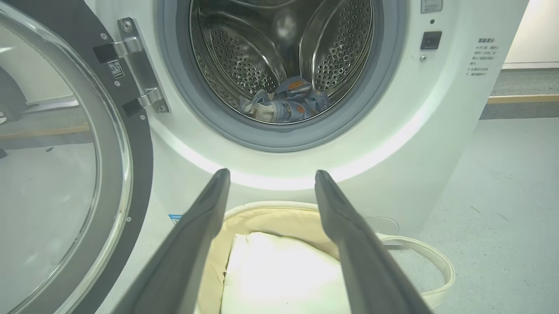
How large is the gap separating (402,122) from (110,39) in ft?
1.400

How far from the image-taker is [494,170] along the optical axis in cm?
73.4

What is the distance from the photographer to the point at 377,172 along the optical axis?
384 millimetres

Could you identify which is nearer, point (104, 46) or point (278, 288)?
point (104, 46)

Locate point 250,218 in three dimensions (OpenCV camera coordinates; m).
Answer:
(-0.060, 0.144, 0.466)

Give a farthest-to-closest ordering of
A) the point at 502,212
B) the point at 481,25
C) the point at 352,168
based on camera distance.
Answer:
the point at 502,212, the point at 352,168, the point at 481,25

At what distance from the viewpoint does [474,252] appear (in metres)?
0.516

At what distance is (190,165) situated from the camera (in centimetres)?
41.8

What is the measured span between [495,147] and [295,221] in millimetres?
938

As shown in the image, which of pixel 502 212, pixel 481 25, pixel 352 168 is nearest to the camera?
pixel 481 25

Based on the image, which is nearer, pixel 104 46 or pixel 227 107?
pixel 104 46

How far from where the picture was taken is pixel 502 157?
77.8cm

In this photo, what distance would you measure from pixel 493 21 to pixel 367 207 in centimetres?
34.9

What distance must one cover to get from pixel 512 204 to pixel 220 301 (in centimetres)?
86.1

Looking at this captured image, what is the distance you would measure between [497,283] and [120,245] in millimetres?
753

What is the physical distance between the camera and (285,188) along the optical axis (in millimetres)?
439

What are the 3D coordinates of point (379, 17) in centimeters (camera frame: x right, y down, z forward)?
(12.7, -17.0, 26.3)

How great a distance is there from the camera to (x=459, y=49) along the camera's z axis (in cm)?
26.0

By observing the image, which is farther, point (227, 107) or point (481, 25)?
point (227, 107)

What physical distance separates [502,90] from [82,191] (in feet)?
4.935

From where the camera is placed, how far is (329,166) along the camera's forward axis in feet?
1.349

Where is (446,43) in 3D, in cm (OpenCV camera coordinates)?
(21.7, -14.0, 26.6)

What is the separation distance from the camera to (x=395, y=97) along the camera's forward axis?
0.318m
